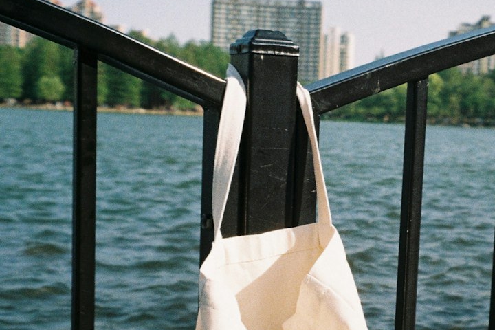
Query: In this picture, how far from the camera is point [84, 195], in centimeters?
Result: 170.9 centimeters from the camera.
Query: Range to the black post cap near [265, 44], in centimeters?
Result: Roughly 177.5 centimeters from the viewpoint.
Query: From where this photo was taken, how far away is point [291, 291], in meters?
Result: Its depth is about 1.786 meters.
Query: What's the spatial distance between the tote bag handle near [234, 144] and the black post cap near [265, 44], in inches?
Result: Close to 5.6 inches.
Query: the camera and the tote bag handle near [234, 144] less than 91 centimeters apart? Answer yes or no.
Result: No.
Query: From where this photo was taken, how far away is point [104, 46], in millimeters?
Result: It's 1671 millimeters away.
